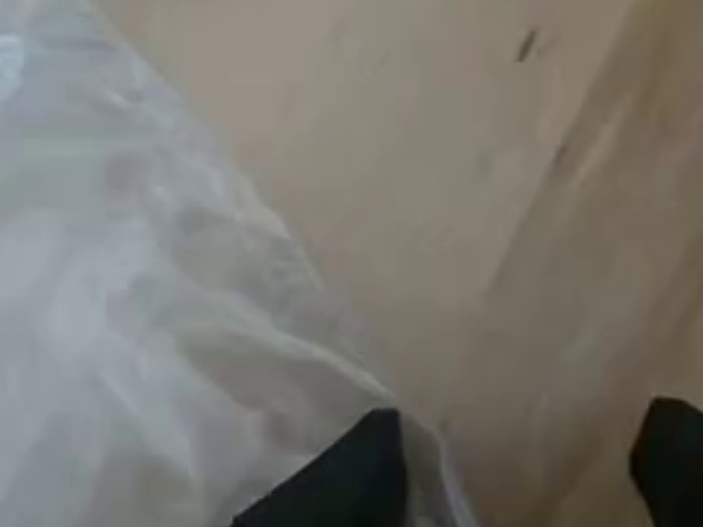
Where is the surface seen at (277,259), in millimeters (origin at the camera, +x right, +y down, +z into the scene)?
(-9, 0, 110)

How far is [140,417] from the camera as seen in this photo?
0.11 meters

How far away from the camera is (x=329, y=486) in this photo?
81 millimetres

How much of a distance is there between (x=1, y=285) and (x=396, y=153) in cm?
5.4

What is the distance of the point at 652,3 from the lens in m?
0.11

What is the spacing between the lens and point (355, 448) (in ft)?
0.30

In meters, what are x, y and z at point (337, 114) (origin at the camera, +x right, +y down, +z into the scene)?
(-0.002, -0.020, 0.114)

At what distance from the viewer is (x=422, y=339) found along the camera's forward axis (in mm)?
104

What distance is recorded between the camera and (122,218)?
114 mm

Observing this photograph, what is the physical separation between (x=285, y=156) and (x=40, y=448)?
0.05 meters

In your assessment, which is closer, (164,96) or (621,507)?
(621,507)

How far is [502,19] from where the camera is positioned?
114 millimetres

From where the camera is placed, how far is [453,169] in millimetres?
109

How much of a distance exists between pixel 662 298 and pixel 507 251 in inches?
0.79

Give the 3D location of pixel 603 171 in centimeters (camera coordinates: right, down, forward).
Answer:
(3.3, -1.2, 10.6)

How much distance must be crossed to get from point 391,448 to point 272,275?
0.03m

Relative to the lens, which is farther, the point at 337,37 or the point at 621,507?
the point at 337,37

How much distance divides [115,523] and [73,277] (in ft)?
0.10

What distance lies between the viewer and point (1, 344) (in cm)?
11.3

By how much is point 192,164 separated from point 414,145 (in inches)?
1.17
